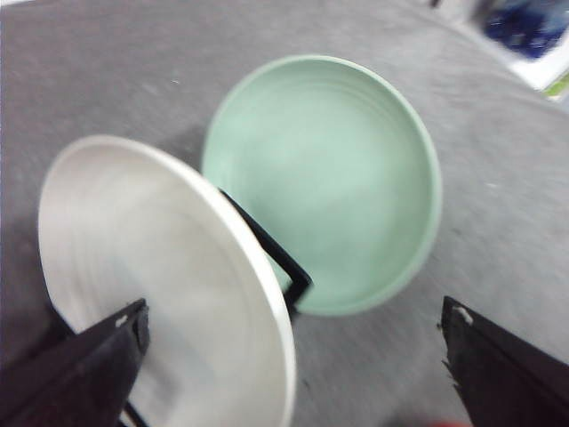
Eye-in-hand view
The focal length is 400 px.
Prompt: Measure the spot at 170,406 to the spot at 125,274, straight line. (in m)
Response: 0.097 meters

Prompt: How far apart are the spot at 18,238 and the spot at 95,176 in real space, point to point, in m?
Response: 0.150 meters

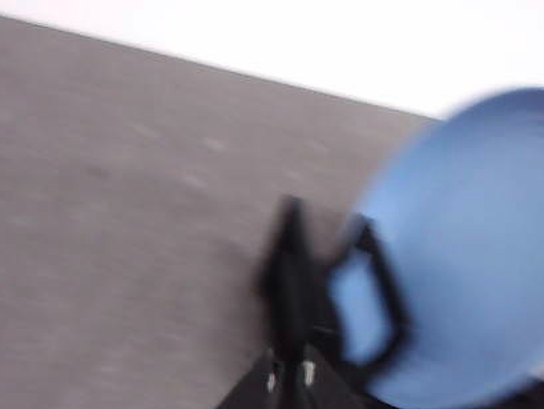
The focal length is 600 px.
Prompt: Measure the spot at 374,41 to the spot at 499,307, straight line. (in m)
Response: 0.489 meters

Prompt: How far apart are the spot at 374,256 and the spot at 347,259 in real space, point to point, in m?
Response: 0.037 meters

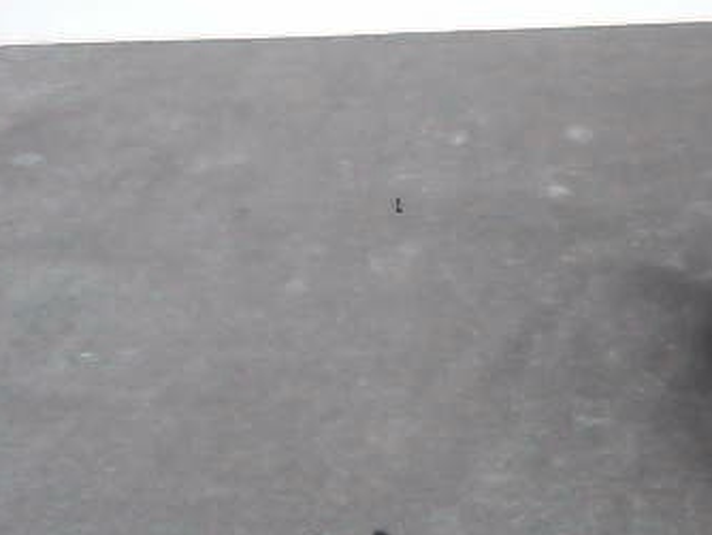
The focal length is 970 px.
Prompt: Measure the spot at 427,380 to the spot at 69,433, straight line. (in m)
Response: 0.127 meters

Prompt: How far apart are the spot at 425,484 and the spot at 5,212 in real space, point to point, in m?
Response: 0.294 meters

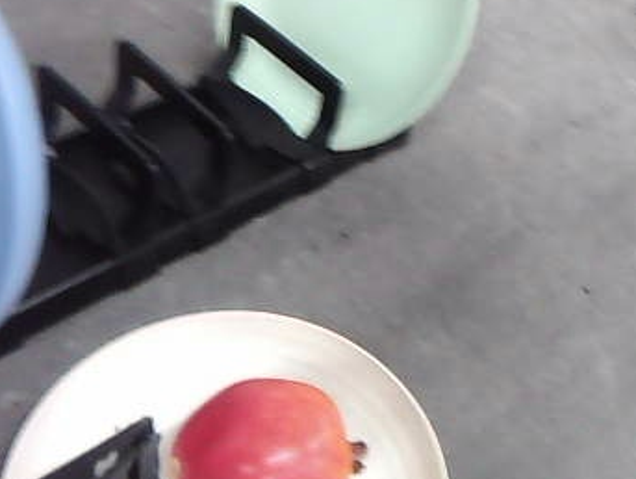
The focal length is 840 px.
Prompt: Measure the spot at 197,346 to the spot at 204,23, straight line. (in m)
Response: 0.331 meters

Prompt: How far apart are the spot at 69,145 and the spot at 308,2 in real space, point to point, in m?
Response: 0.194 meters

